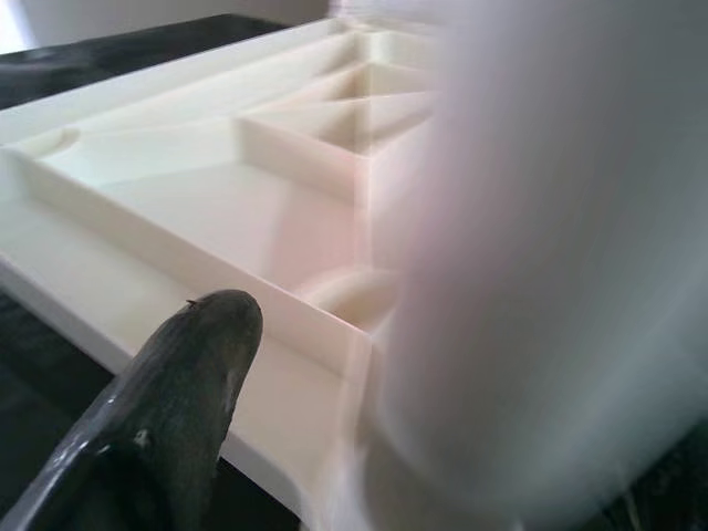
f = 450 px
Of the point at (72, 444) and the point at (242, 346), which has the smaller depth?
The point at (72, 444)
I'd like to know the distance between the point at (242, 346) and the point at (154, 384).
Approximately 2.5 cm
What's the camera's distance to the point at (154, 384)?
Approximately 6.2 cm
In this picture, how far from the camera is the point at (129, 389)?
Approximately 6.1 cm
